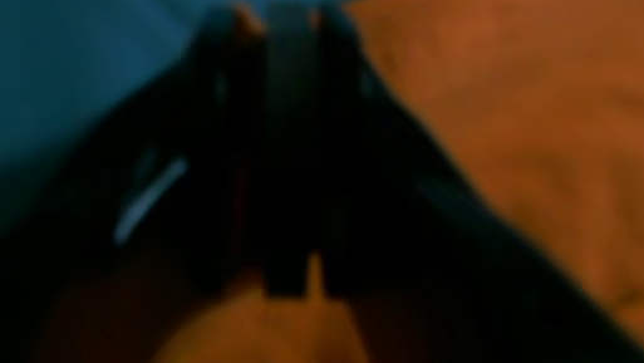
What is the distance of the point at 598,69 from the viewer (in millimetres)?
226

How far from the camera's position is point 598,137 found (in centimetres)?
22.8

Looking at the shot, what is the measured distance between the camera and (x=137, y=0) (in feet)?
0.521

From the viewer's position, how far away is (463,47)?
201 mm

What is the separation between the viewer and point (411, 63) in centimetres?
19.3

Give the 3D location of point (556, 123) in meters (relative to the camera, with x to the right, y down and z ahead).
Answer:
(0.073, -0.019, 0.220)

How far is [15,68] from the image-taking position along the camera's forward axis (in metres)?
0.148

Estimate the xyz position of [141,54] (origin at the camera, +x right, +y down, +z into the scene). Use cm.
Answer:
(-4.4, -3.1, 16.1)

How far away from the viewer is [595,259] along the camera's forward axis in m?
0.232

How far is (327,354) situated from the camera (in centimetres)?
19.2

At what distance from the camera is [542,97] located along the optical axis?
0.710ft

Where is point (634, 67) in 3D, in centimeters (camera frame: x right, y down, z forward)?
(10.4, -3.9, 23.3)
